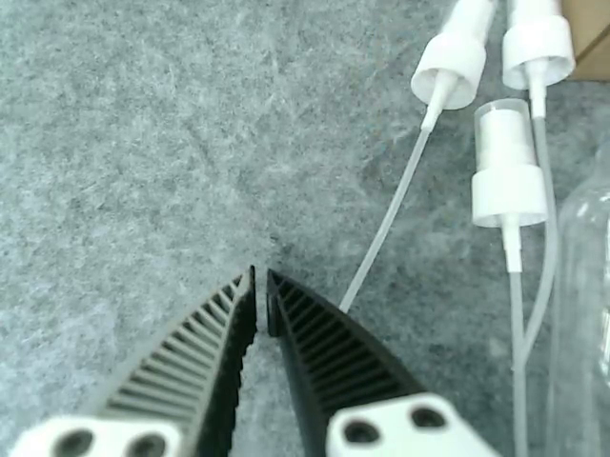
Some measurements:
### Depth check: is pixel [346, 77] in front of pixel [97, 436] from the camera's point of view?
No

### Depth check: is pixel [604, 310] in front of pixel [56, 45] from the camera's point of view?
Yes

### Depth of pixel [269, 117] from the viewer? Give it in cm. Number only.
15.6

